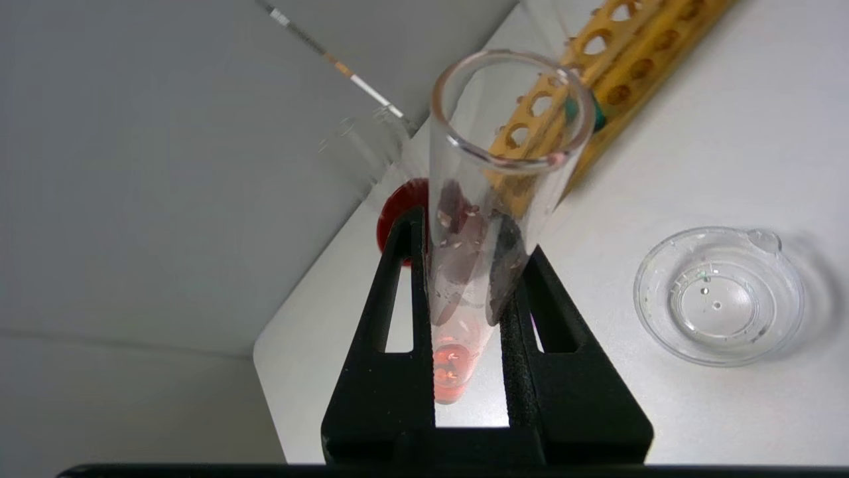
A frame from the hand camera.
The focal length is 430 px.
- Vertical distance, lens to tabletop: 14.3in.
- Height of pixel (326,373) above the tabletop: 0.0in.
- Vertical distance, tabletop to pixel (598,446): 11.4in.
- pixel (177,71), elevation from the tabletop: 10.2in.
